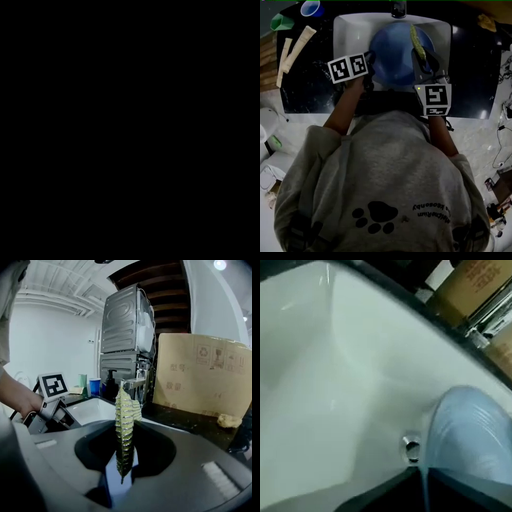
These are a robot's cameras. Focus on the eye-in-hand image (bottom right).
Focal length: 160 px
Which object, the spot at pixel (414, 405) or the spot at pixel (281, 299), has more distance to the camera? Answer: spot at pixel (414, 405)
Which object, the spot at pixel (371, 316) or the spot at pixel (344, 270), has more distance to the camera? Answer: spot at pixel (371, 316)
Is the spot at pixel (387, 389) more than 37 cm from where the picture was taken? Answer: Nope.
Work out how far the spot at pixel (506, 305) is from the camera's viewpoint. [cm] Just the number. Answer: 17.4
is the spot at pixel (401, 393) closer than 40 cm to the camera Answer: Yep.
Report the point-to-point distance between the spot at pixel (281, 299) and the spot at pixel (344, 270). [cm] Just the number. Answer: 8.2
